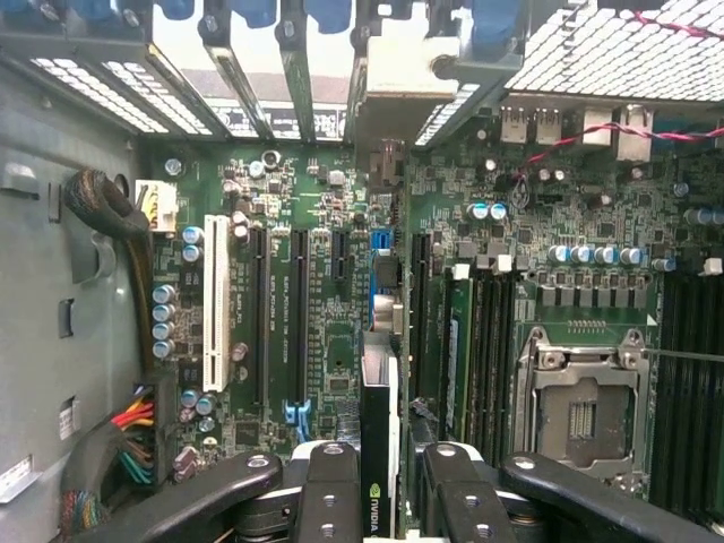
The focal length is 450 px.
Operator: How far does the spot at pixel (x=470, y=507) lie from the point of view of this shot?
Robot: around 0.08 m
Operator: what depth is the spot at pixel (x=283, y=386) at
Robot: around 0.23 m
Operator: Work out which of the spot at pixel (x=339, y=362) and the spot at pixel (x=66, y=129) is closer to the camera.
Robot: the spot at pixel (x=66, y=129)
Operator: What is the depth value of the spot at pixel (x=109, y=261)?
Robot: around 0.18 m
